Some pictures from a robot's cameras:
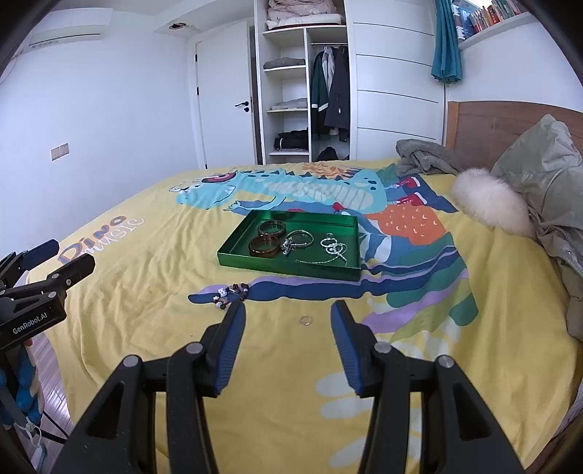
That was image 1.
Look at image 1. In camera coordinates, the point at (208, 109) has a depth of 212 cm.
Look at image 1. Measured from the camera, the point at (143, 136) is 169 cm away.
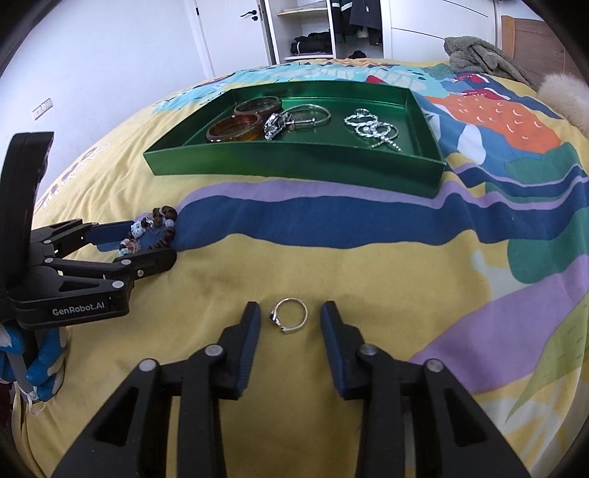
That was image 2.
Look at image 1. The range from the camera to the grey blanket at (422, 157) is 75 cm.
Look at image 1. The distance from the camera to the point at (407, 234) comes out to 50 cm.
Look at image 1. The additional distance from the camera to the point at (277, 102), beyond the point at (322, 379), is 151 cm.
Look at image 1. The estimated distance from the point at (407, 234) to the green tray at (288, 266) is 31 cm.
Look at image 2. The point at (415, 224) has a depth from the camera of 13 cm.
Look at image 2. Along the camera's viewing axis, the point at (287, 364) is 10 cm out.
